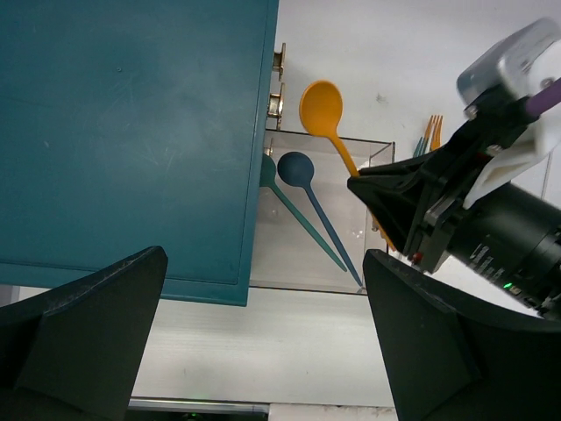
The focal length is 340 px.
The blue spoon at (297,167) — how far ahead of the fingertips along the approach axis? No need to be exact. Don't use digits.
two hundred seven millimetres

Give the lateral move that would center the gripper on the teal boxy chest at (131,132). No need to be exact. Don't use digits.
one hundred two millimetres left

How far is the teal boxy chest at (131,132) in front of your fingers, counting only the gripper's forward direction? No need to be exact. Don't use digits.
one hundred twenty-four millimetres

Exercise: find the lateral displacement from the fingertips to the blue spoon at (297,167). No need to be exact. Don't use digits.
twenty-seven millimetres right

